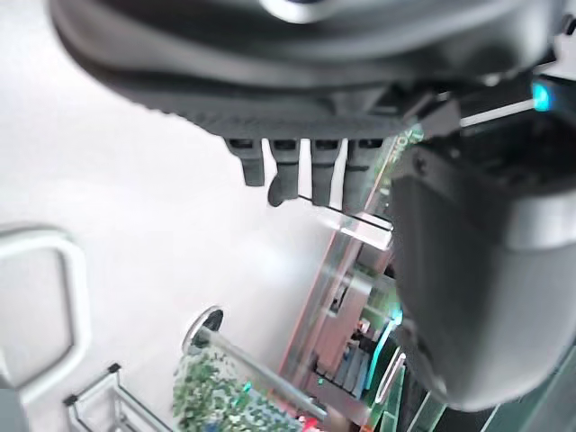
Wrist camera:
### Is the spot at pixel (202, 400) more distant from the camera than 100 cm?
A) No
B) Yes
B

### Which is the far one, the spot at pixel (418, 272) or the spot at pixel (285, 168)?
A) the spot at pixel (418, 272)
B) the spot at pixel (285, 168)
B

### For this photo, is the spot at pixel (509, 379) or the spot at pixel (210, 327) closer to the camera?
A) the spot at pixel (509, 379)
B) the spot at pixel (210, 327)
A

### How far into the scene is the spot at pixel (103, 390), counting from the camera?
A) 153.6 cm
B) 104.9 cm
B

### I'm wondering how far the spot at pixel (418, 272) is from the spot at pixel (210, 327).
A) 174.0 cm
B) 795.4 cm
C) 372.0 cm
A

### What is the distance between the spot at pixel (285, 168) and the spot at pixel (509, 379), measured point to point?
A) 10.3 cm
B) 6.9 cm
A

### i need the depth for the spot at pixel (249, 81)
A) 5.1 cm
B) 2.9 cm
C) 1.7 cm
A

